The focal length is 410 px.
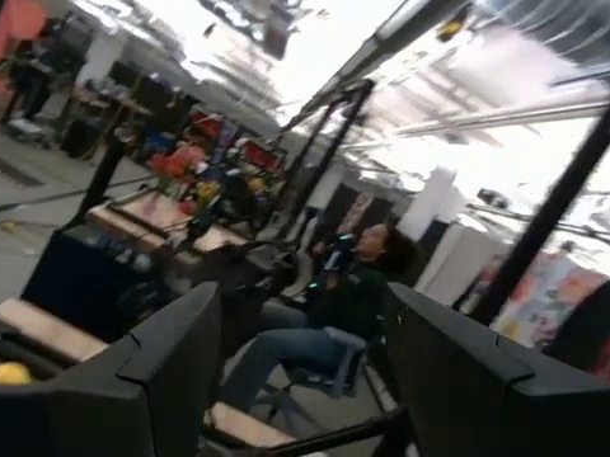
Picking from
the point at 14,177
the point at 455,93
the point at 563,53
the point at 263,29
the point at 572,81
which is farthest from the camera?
the point at 263,29

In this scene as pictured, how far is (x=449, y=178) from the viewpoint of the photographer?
465.9cm

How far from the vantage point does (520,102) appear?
3.85m

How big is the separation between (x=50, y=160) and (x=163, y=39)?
2065 millimetres

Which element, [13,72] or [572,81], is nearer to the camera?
[572,81]

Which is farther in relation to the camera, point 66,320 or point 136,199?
point 136,199

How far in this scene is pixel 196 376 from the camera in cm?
7.9

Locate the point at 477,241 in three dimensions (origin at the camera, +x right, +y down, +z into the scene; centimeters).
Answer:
(145.6, 11.5, 364.8)

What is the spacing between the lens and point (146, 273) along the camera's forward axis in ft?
5.19

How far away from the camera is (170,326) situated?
7.5 centimetres

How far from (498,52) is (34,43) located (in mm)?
5160

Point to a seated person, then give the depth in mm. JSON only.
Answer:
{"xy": [336, 305], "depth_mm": 2124}

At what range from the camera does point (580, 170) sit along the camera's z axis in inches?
27.02

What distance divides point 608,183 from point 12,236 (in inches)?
196.37

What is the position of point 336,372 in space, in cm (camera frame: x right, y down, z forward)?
(15.1, 72.9, 209.3)

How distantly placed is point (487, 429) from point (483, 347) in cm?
1.3

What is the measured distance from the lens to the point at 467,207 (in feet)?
14.79

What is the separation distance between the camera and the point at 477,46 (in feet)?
11.44
